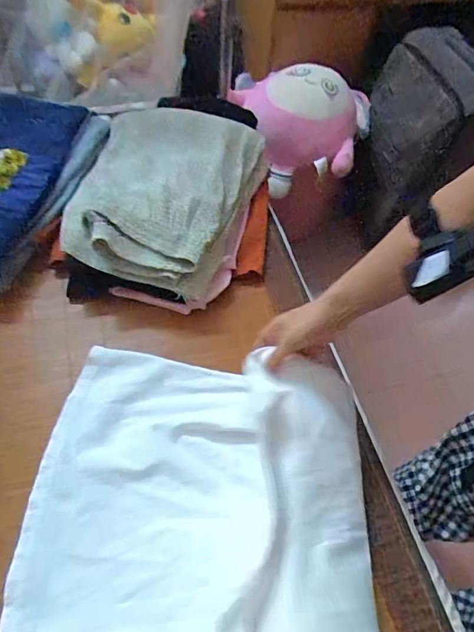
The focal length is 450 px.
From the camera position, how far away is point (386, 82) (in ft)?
4.067

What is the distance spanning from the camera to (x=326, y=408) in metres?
0.528

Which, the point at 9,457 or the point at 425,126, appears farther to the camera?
the point at 425,126

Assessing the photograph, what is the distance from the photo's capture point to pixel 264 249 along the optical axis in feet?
2.514

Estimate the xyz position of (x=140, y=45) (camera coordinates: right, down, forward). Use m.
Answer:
(-0.286, -0.799, 1.336)

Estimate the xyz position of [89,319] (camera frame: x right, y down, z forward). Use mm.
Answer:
(-223, 6, 687)

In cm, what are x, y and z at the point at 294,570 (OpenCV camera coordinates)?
(5.4, 23.8, 42.3)

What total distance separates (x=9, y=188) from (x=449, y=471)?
2.652 ft

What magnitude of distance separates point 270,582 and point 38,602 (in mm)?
257

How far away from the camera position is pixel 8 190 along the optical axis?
71.0 cm

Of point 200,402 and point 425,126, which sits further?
point 425,126

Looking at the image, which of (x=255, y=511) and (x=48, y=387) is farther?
(x=48, y=387)

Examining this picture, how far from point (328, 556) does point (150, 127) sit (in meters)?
0.737

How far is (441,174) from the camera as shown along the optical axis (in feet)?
3.768

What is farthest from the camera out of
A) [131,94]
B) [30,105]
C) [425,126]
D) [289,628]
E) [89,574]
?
[131,94]

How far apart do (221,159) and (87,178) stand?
0.731 feet

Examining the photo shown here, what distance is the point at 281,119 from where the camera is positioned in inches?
41.93

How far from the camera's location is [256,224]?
2.545 feet

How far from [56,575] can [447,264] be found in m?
0.501

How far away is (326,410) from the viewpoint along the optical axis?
528 mm

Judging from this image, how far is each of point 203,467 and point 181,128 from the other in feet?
1.926

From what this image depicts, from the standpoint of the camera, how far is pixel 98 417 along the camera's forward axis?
585 mm

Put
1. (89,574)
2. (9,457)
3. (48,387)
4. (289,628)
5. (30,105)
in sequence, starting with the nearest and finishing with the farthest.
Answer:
1. (289,628)
2. (89,574)
3. (9,457)
4. (48,387)
5. (30,105)
